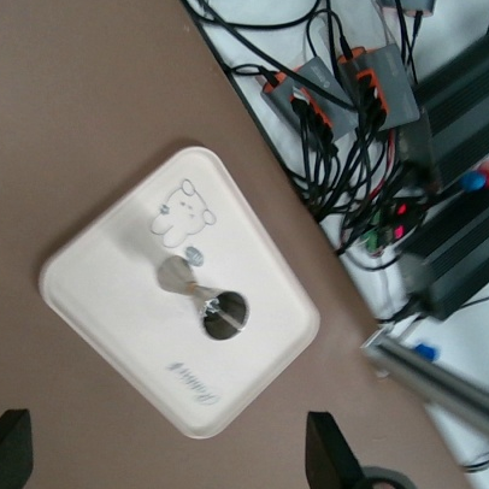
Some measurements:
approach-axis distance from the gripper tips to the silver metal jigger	9 in.
